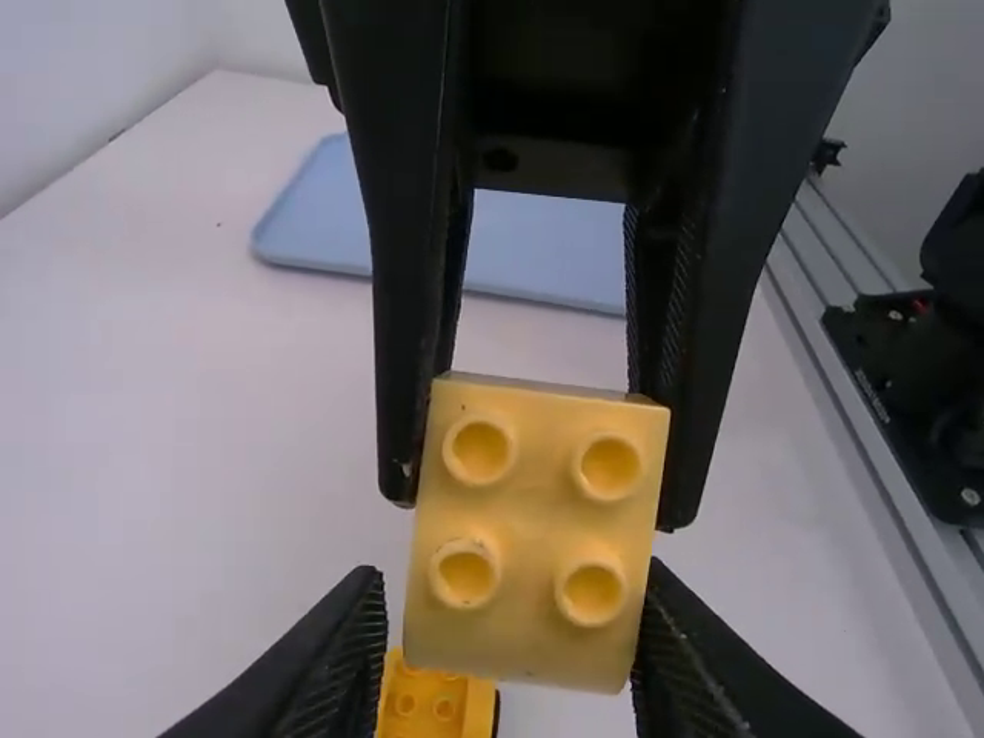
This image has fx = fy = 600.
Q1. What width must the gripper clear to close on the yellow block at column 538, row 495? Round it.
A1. about 3cm

